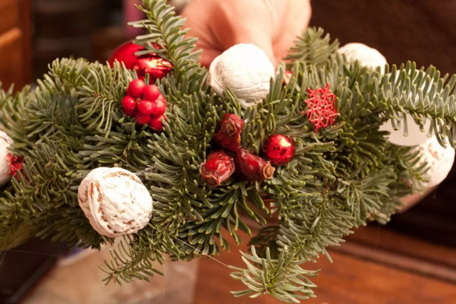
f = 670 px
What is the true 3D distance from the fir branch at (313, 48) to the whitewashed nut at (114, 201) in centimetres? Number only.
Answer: 17
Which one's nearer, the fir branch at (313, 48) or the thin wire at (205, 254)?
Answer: thin wire
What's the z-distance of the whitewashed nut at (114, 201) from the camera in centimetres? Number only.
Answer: 33
